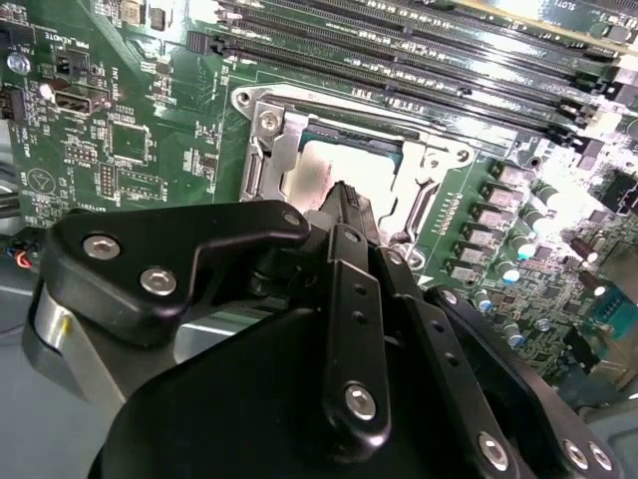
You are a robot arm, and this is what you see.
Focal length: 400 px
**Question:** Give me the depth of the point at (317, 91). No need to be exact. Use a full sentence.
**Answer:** The camera is separated from the point at (317, 91) by 16 cm.

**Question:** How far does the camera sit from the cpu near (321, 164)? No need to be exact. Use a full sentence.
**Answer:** The range from the camera to the cpu near (321, 164) is 17 cm.

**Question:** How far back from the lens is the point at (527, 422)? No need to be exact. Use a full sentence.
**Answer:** The estimated depth of the point at (527, 422) from the camera is 9 cm.

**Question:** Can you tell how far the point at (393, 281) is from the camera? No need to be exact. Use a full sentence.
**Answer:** The depth of the point at (393, 281) is 11 cm.

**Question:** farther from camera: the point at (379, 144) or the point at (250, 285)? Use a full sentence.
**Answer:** Out of the point at (379, 144) and the point at (250, 285), the one further from the camera is the point at (379, 144).

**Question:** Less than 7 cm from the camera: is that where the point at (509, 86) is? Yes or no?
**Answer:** no

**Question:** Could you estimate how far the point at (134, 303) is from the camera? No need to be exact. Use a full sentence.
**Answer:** The estimated depth of the point at (134, 303) from the camera is 7 cm.

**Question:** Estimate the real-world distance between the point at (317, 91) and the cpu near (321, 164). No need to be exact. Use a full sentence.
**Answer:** Measured in 3D, the distance from the point at (317, 91) to the cpu near (321, 164) is 3 cm.

